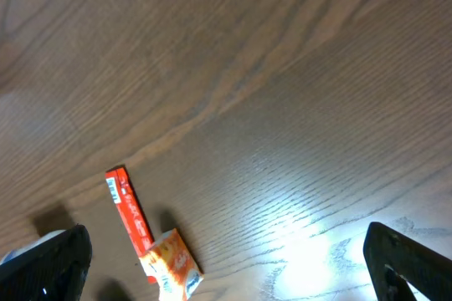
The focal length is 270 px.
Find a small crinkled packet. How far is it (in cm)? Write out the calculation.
Location: (168, 262)
Opposite edges: (155, 278), (191, 257)
Size in the image = sqrt((191 - 155)^2 + (278 - 257)^2) = 42 px
Real size: about 5.0 cm
Depth = focal length * real size / size in the image = 270 * 5.0 / 42 = 32.1 cm
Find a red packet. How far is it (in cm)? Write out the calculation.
Location: (123, 196)
Opposite edges: (120, 216), (140, 208)
Size in the image = sqrt((140 - 120)^2 + (216 - 208)^2) = 22 px
Real size: about 2.8 cm
Depth = focal length * real size / size in the image = 270 * 2.8 / 22 = 34.4 cm
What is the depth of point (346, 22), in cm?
23.6
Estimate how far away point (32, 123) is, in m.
0.367
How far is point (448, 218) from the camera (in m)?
0.248
